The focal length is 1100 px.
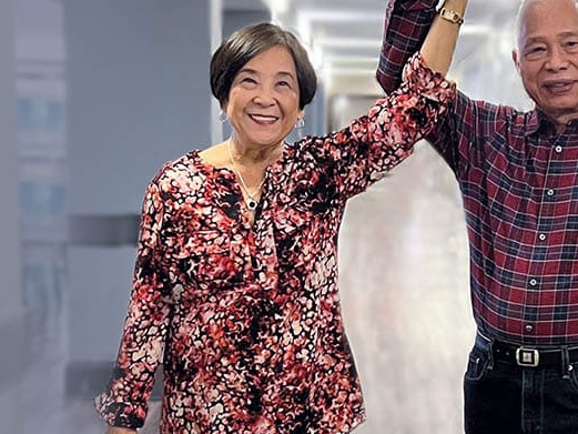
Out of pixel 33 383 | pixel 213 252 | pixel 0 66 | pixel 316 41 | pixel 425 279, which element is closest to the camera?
pixel 213 252

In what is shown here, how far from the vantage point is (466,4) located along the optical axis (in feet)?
4.77

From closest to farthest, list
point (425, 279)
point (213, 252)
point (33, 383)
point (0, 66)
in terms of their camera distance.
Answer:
point (213, 252) < point (0, 66) < point (33, 383) < point (425, 279)

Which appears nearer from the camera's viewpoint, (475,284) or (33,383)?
(475,284)

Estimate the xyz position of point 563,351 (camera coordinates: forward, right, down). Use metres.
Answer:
(1.51, 0.38, 0.19)

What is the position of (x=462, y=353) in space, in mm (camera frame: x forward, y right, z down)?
(5364, 849, 670)

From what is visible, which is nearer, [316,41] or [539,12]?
[539,12]

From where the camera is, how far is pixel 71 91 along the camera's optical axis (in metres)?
4.53

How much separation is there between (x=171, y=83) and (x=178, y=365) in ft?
10.2

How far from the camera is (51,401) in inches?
187

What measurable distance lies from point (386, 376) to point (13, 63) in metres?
3.01

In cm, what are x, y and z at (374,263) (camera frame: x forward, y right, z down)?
(839, 65, 36)

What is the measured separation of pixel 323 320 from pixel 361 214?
1043cm

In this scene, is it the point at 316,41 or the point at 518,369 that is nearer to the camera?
the point at 518,369

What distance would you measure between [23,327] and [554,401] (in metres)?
1.09

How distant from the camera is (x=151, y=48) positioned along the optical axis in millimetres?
4438

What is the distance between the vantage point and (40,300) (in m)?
7.77

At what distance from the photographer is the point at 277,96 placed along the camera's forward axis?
145 cm

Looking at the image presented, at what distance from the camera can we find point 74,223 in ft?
15.2

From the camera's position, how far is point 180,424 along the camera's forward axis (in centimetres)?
148

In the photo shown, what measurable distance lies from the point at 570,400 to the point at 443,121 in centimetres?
43

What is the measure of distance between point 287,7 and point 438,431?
4834mm

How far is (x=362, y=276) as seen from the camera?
7.72 m
